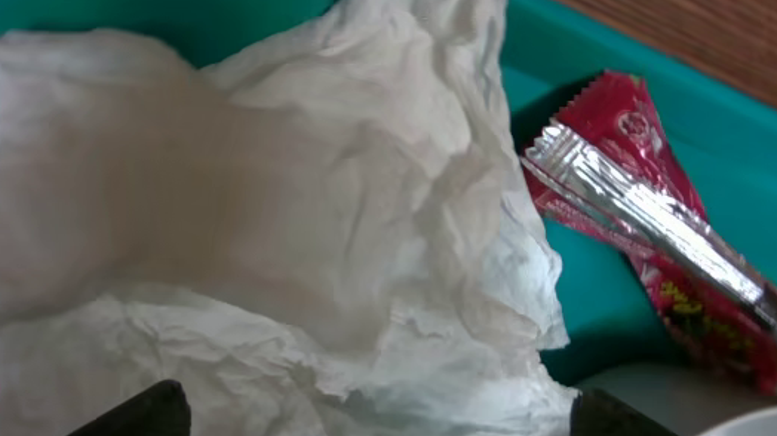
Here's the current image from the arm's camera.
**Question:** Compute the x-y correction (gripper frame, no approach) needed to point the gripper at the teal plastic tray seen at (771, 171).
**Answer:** Right: 129 millimeters, then up: 23 millimeters.

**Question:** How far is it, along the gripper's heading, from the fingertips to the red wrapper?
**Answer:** About 48 millimeters.

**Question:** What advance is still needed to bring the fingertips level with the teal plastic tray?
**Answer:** About 80 millimeters.

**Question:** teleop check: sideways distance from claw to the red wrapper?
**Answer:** Right: 56 millimeters.

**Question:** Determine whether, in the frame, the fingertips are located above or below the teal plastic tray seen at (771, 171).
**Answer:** Below.

